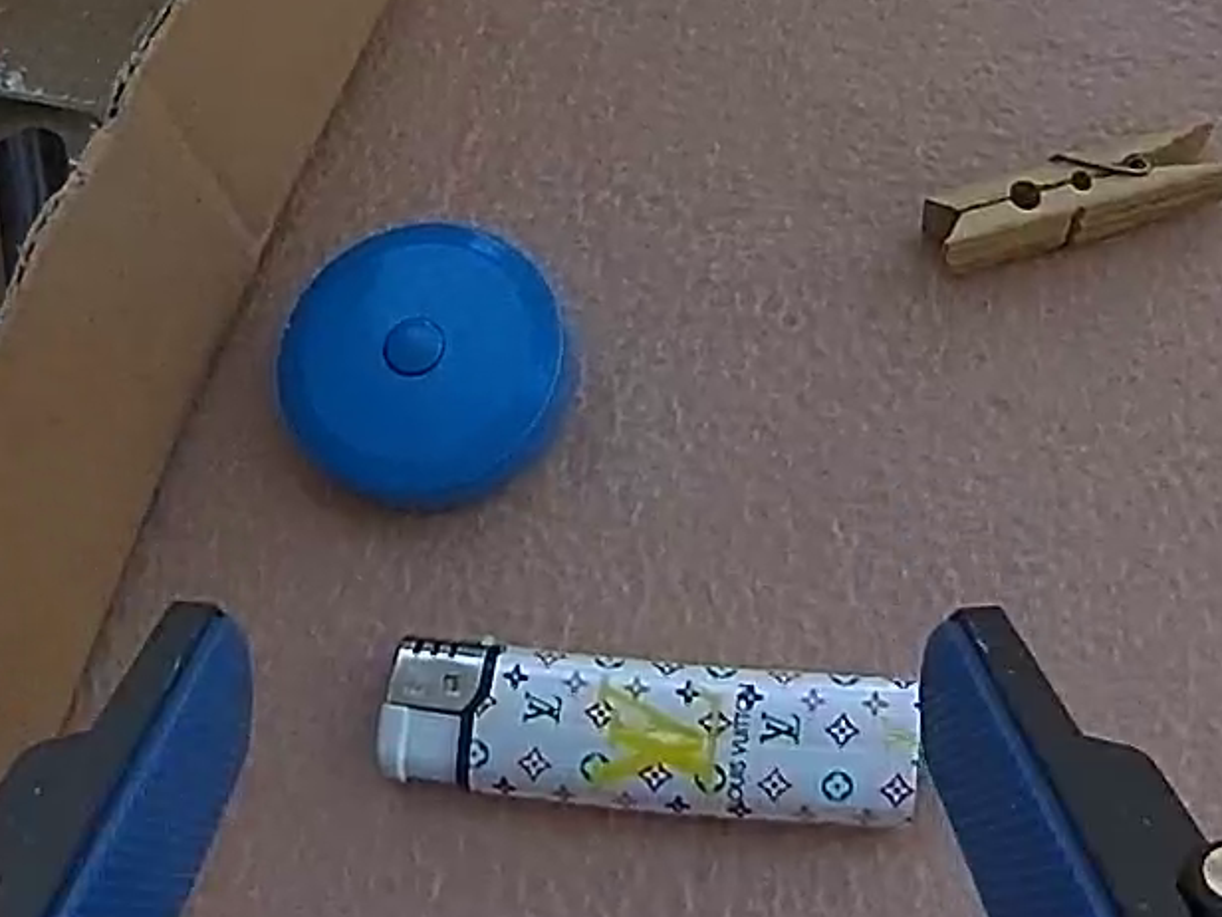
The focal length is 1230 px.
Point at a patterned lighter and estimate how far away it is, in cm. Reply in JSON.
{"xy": [514, 723], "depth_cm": 17.5}
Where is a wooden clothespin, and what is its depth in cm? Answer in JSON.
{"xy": [1121, 185], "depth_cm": 19.9}
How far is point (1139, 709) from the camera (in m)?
0.171
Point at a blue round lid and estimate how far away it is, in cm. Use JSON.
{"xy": [427, 364], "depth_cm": 20.1}
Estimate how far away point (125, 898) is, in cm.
8.0
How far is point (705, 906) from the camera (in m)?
0.169
